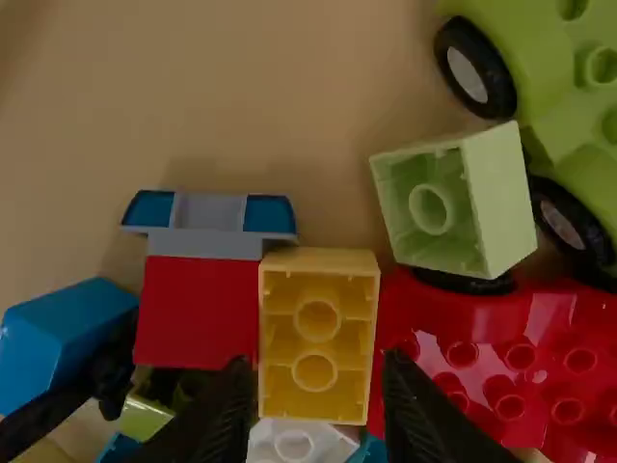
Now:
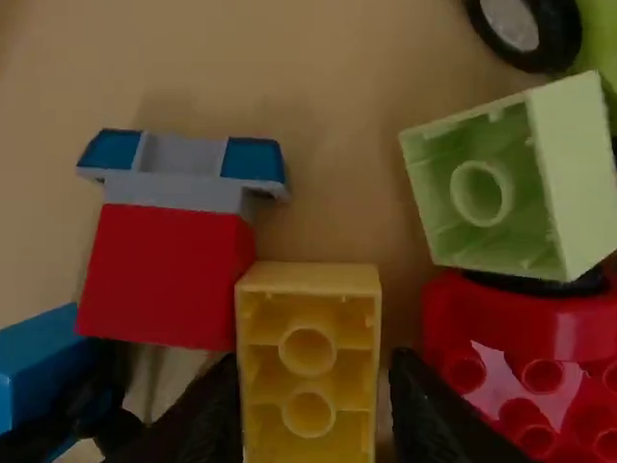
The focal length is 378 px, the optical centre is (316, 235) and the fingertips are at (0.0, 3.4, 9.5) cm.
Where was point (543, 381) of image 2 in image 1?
[462, 358]
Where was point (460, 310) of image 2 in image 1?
[410, 300]
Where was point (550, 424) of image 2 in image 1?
[466, 391]
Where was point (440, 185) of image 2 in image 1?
[401, 199]
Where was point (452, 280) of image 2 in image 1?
[405, 277]
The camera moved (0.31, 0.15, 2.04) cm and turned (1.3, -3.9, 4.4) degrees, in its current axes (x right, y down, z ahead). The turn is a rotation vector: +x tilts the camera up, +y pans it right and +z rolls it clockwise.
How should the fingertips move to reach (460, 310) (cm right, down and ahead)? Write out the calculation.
Match in image 1: (410, 300)
Lens distortion: small
With the camera's turn undone = (410, 300) rotated by (-1.3, 3.9, -4.4) degrees = (443, 302)
Parallax in x = 443 − 460 = -17 px
Pixels from centre = 443 − 316 = 127 px
Depth = (focal length × move right − pixels from centre × move ahead) / parallax = (378 × 0.31 − 127 × 2.04) / (-17) = (117.18 − 259.08) / (-17) = -141.9 / (-17) = 8.3 cm
Right of the camera = (x − centre x) × depth / focal length = (460 − 316) × 8.3 / 378 = 3.2 cm
Down from the camera = (y − centre y) × depth / focal length = (310 − 235) × 8.3 / 378 = 1.6 cm
From the fingertips = (right, down, depth) − fingertips = (3.2, 1.6, 8.3) − (0.0, 3.4, 9.5) = (3.2, -1.8, -1.2) cm
Is that point where the fingertips would close? no
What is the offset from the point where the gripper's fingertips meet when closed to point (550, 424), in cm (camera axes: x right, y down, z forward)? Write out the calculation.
Match in image 1: (466, 391)
Lens distortion: small
With the camera's turn undone = (466, 391) rotated by (-1.3, 3.9, -4.4) degrees = (511, 393)
Parallax in x = 511 − 550 = -39 px
Pixels from centre = 511 − 316 = 195 px
Depth = (focal length × move right − pixels from centre × move ahead) / parallax = (378 × 0.31 − 195 × 2.04) / (-39) = (117.18 − 397.8) / (-39) = -280.62 / (-39) = 7.2 cm
Right of the camera = (x − centre x) × depth / focal length = (550 − 316) × 7.2 / 378 = 4.5 cm
Down from the camera = (y − centre y) × depth / focal length = (424 − 235) × 7.2 / 378 = 3.6 cm
From the fingertips = (right, down, depth) − fingertips = (4.5, 3.6, 7.2) − (0.0, 3.4, 9.5) = (4.5, 0.2, -2.3) cm
Is that point where the fingertips would close? maybe
